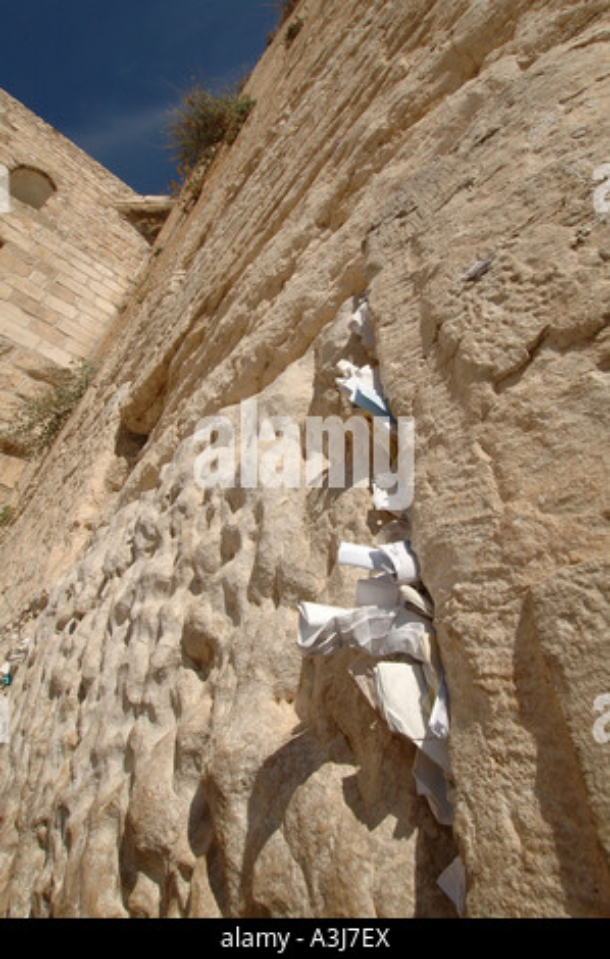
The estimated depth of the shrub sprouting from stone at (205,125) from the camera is 4.52 m.
